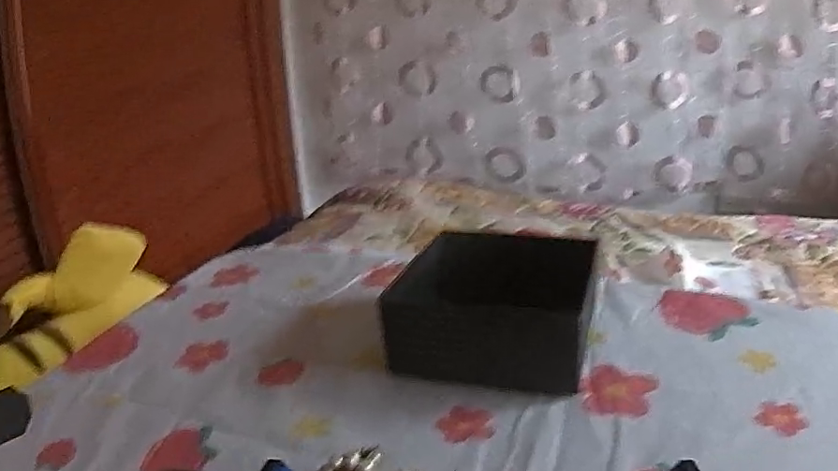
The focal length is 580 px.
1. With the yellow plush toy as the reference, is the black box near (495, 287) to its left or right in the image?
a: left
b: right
b
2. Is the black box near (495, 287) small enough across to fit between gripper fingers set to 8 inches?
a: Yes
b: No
a
